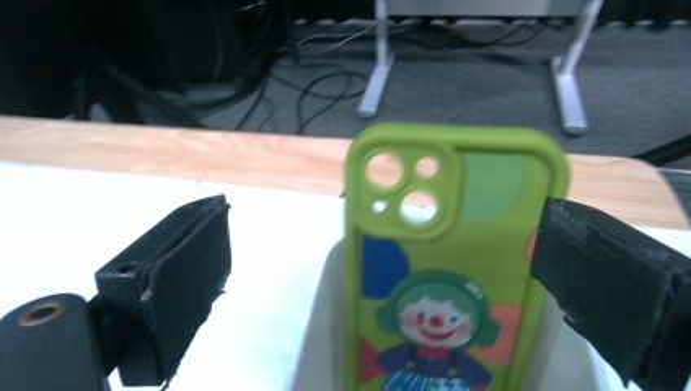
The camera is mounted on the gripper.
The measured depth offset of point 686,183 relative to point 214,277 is one hundred three centimetres.
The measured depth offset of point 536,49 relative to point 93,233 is one hundred thirty-six centimetres.
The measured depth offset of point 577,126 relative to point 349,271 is one hundred ten centimetres.
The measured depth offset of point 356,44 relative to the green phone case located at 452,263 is one hundred seventy centimetres.
